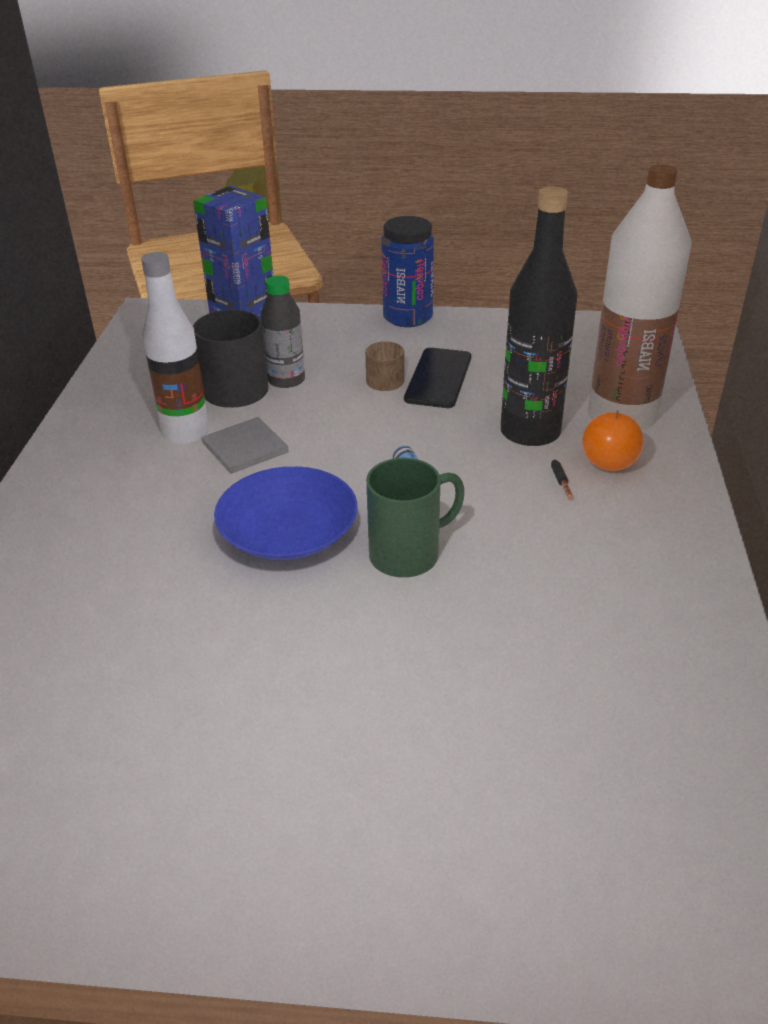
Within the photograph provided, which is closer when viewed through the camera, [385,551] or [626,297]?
[385,551]

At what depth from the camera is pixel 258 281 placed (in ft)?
4.340

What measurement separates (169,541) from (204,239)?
480 millimetres

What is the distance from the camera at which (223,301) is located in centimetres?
133.3

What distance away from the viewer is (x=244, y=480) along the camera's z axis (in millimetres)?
1061

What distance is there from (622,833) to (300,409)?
69.0 centimetres

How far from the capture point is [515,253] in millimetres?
3542

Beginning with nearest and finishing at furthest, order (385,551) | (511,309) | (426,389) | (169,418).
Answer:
(385,551)
(511,309)
(169,418)
(426,389)

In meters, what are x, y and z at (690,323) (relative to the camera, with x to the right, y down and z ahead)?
(1.001, -0.615, 3.092)

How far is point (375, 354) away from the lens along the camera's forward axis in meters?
1.248

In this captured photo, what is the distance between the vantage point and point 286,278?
1.211m

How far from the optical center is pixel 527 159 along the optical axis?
4346mm

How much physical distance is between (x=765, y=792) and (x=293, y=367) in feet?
2.546

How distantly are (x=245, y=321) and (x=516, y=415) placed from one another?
0.384 m

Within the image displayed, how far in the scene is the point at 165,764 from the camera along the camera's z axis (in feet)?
2.638

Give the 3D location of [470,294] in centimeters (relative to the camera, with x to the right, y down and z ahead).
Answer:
(30.0, -75.4, 328.3)

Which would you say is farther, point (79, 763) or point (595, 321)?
point (595, 321)
